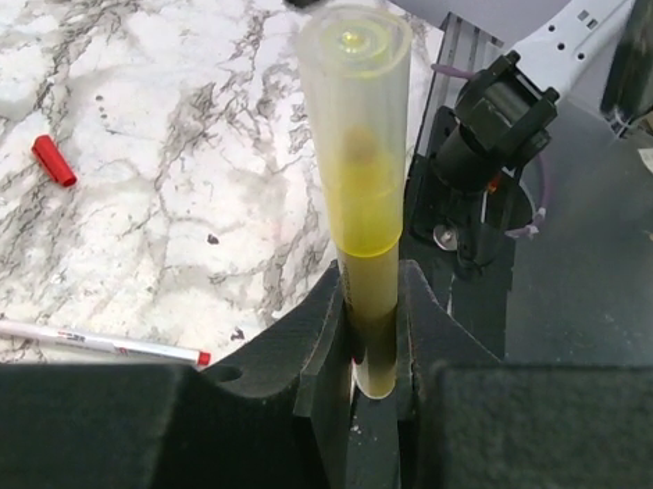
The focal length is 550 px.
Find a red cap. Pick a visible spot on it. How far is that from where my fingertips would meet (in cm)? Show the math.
Where the fingertips would meet: pixel (377, 273), depth ≈ 14.9 cm
Red cap: pixel (46, 152), depth ≈ 38.7 cm
Ahead = object depth - fingertip depth = 38.7 - 14.9 = 23.8 cm
Right of the fingertips ≈ -24.9 cm
Down from the fingertips ≈ -5.6 cm
Distance = sqrt(ahead^2 + right^2 + down^2) = sqrt(23.8^2 + (-24.9)^2 + (-5.6)^2) = 34.9 cm
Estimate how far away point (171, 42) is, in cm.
51.6
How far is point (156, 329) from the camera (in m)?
0.364
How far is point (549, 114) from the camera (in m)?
0.459
